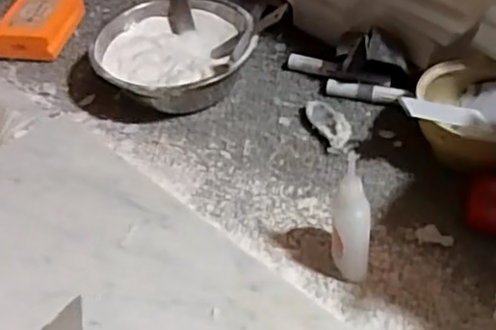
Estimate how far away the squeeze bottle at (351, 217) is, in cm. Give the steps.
Edge pixels: (352, 152), (350, 281)
True size ≈ 8.4 cm
Size in the image = √((352 − 350)² + (281 − 152)²) = 129 px
Focal length ≈ 640 px
Depth = focal length × true size / size in the image = 640 × 8.4 / 129 = 41.7 cm
